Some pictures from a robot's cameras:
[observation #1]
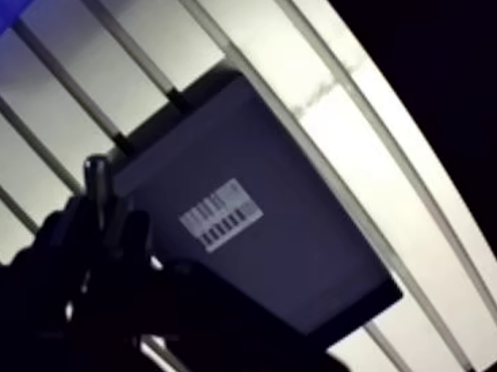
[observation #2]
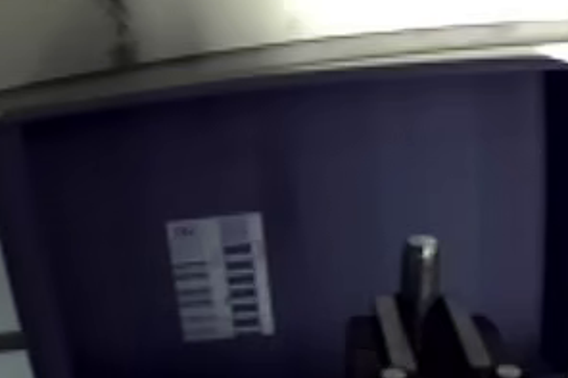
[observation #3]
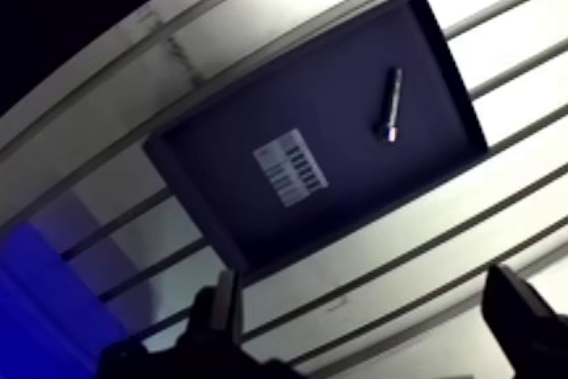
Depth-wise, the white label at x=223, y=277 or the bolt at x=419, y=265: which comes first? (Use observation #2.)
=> The bolt.
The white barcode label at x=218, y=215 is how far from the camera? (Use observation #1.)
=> Depth: 0.374m.
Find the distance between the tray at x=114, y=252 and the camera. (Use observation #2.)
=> That's 0.276m.
